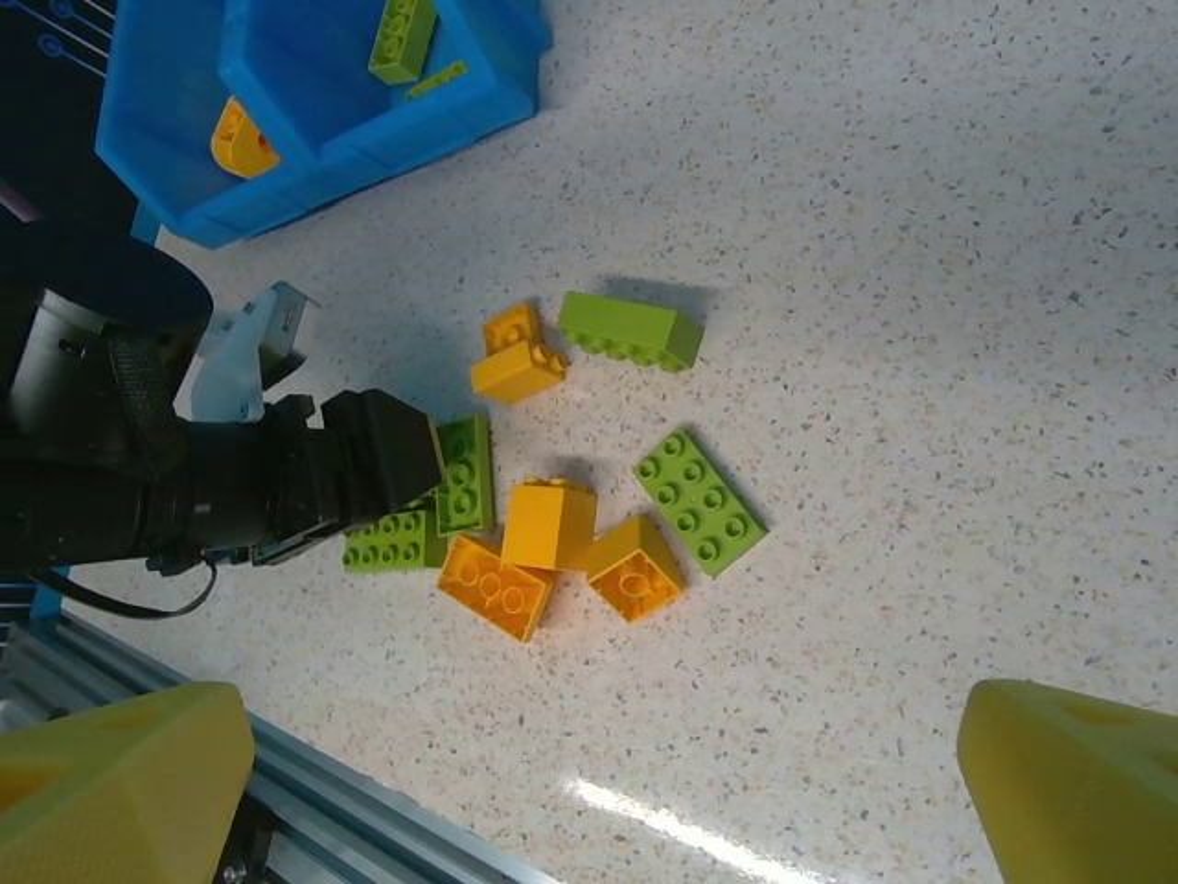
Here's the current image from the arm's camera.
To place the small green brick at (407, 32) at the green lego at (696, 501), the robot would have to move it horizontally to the right in the image.
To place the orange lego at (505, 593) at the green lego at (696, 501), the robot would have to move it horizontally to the right in the image.
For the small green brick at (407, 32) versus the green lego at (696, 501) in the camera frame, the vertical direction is up.
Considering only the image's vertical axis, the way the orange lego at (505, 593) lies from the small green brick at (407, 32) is down.
